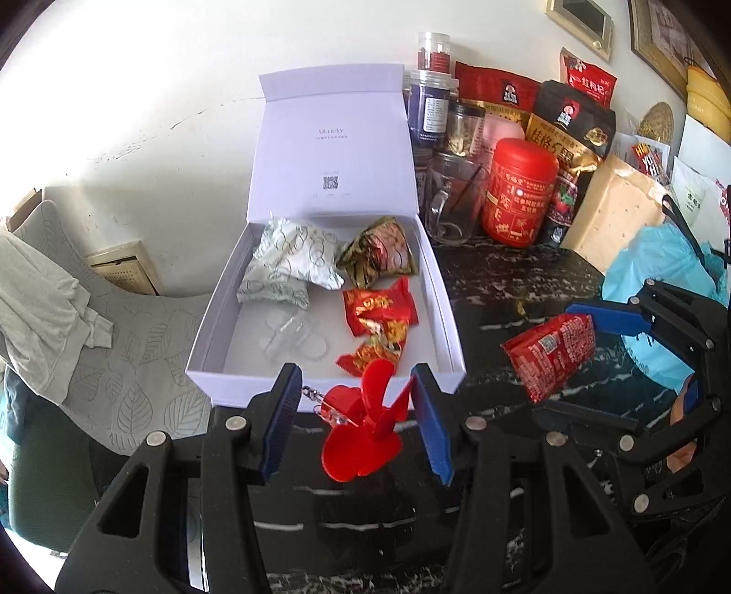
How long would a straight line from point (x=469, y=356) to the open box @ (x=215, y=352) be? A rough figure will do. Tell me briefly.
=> Taking depth into account, point (x=469, y=356) and the open box @ (x=215, y=352) are 25 cm apart.
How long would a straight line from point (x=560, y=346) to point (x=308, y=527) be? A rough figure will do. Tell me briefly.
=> Taking depth into account, point (x=560, y=346) and point (x=308, y=527) are 21 cm apart.
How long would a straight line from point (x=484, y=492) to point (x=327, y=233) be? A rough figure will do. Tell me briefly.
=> Taking depth into account, point (x=484, y=492) and point (x=327, y=233) are 28 cm apart.
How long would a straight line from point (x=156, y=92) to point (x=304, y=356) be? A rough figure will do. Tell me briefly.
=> Taking depth into account, point (x=156, y=92) and point (x=304, y=356) are 62 cm apart.
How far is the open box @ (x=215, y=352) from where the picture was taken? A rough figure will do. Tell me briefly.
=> The open box @ (x=215, y=352) sits 24 cm from the camera.
